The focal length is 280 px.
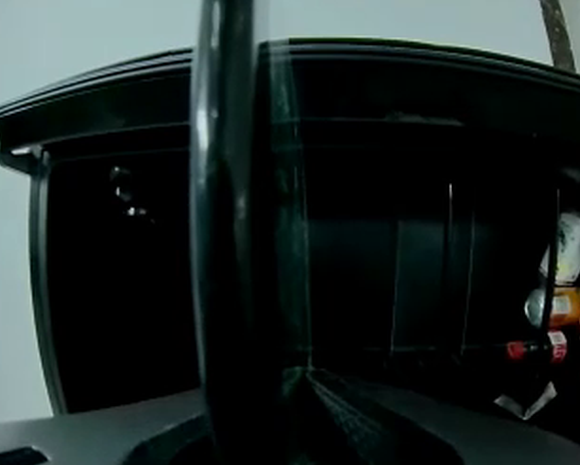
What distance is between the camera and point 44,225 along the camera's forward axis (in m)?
0.24

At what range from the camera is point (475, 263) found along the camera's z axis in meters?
0.47

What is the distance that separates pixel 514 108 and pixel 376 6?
474 mm

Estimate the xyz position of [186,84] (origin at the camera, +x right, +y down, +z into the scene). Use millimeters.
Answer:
(-70, -97, 170)

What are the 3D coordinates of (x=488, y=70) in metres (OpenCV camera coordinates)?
(0.121, -0.099, 0.137)

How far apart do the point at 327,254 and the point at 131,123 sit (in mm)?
376

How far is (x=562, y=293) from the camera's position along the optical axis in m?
0.35

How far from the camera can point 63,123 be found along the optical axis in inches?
7.83

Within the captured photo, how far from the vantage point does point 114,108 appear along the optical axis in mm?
188

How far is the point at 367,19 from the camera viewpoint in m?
0.46

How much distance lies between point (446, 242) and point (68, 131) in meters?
0.55

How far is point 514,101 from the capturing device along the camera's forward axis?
0.14m

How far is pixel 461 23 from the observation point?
428 mm

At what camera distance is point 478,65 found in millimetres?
138

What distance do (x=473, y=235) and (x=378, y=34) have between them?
0.41 meters

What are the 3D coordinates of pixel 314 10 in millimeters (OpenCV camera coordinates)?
(44, -432, 467)

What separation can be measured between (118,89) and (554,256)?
481mm
